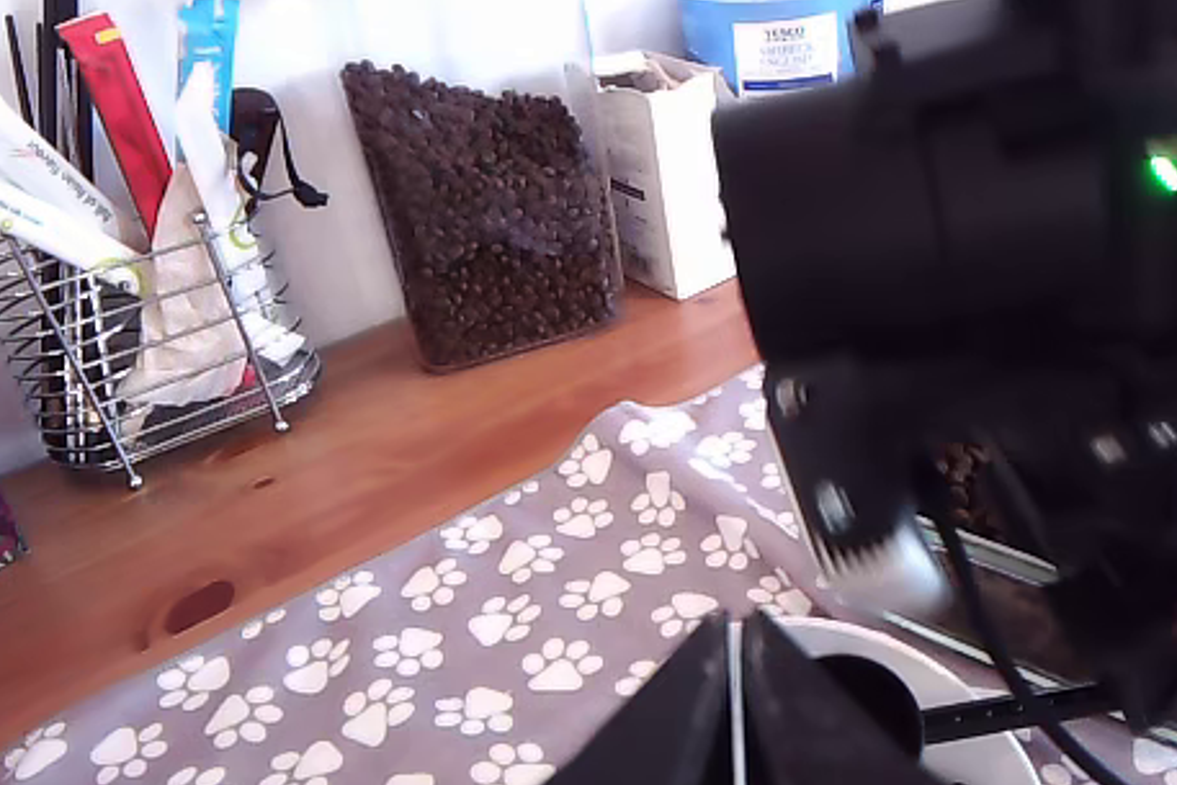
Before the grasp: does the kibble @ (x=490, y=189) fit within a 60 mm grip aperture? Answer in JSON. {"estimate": false}
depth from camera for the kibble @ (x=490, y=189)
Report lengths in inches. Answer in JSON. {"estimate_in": 27.9}
